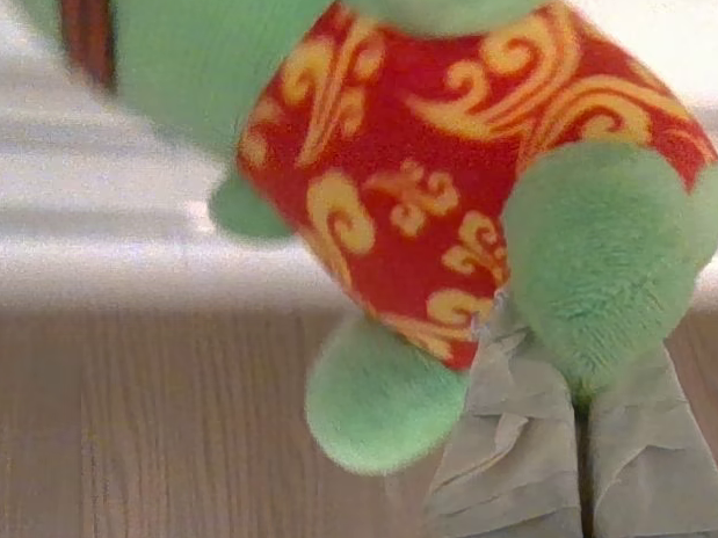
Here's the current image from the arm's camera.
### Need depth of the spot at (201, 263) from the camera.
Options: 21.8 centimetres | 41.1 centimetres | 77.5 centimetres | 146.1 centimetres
41.1 centimetres

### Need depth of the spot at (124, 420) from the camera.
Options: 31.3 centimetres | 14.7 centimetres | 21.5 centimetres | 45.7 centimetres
45.7 centimetres

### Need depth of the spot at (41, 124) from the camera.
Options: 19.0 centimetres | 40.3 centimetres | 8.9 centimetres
40.3 centimetres

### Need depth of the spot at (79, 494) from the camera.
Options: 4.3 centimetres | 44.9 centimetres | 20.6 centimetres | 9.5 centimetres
44.9 centimetres

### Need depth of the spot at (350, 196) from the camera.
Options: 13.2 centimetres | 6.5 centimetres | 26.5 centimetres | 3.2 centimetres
13.2 centimetres

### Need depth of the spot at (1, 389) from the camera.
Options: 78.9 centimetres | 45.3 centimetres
45.3 centimetres

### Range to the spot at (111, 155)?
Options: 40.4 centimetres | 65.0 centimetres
40.4 centimetres

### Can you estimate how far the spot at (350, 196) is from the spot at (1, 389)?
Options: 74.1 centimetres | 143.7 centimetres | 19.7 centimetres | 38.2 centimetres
38.2 centimetres

